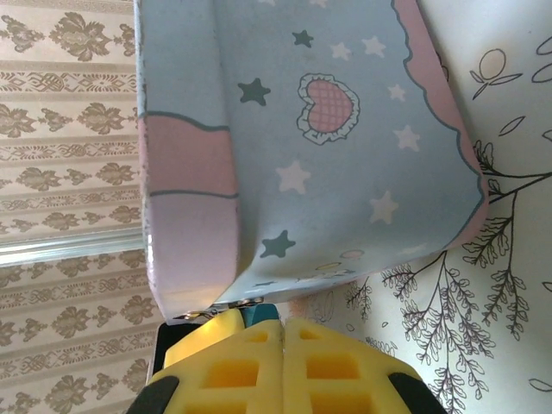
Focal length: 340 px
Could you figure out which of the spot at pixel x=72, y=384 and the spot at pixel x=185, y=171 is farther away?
The spot at pixel x=72, y=384.
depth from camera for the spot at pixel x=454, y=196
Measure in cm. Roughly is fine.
8 cm.
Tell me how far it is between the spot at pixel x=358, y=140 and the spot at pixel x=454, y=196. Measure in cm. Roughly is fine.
3 cm.
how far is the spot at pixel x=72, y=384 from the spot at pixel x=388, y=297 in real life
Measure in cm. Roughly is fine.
76 cm.
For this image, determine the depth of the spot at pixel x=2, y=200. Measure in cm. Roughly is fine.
65 cm.
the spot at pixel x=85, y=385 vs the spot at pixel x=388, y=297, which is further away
The spot at pixel x=85, y=385.
